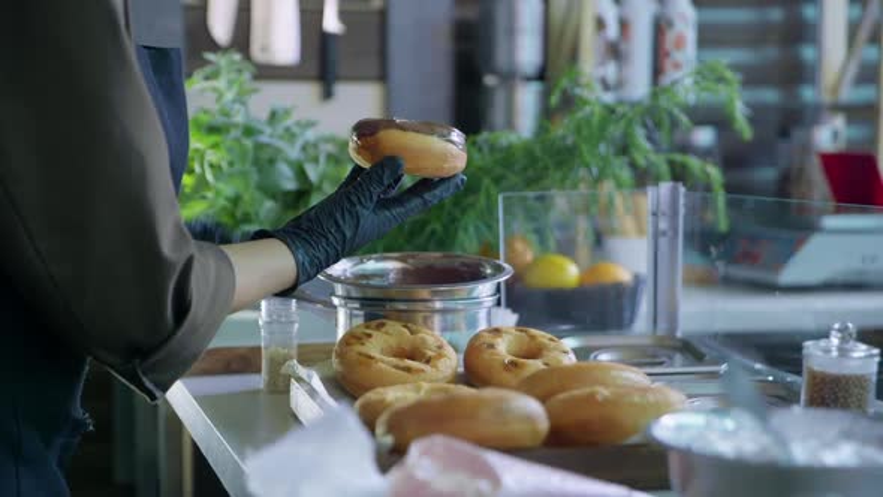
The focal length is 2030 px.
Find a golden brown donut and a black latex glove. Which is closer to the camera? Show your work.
Golden brown donut: pixel (469, 419), depth ≈ 127.5 cm
Black latex glove: pixel (356, 214), depth ≈ 150.3 cm
Comparison: 127.5 < 150.3
Closer: golden brown donut
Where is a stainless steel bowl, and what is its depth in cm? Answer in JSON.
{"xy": [418, 291], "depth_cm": 158.5}
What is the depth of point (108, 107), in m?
1.294
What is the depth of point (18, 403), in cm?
141.5
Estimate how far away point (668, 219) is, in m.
1.859
